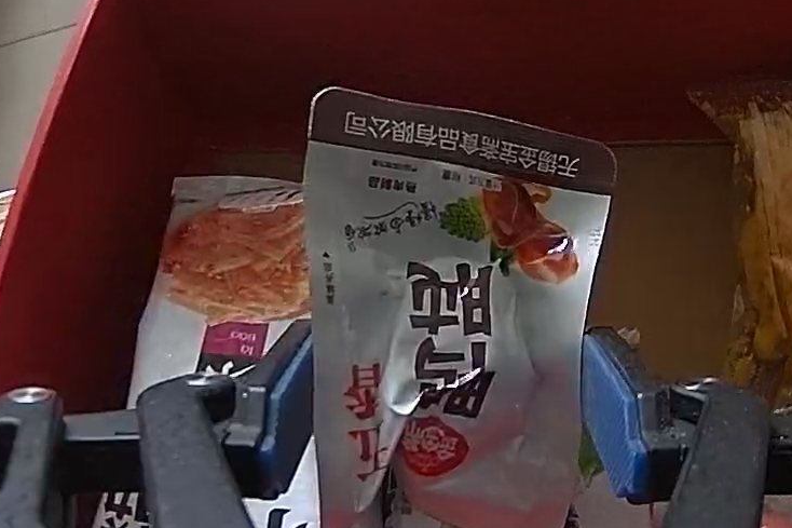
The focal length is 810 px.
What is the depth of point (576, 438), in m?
0.14
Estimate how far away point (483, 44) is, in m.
0.20
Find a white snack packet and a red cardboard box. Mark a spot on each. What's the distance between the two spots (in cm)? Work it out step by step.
White snack packet: pixel (452, 233), depth ≈ 15.1 cm
Red cardboard box: pixel (194, 67), depth ≈ 20.6 cm
Difference in the image plane ≈ 7.9 cm
Depth difference = 20.6 − 15.1 = 5.5 cm
Total distance = √(difference in the image plane² + depth difference²) = √(7.9² + 5.5²) = 9.6 cm
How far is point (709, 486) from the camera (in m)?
0.08
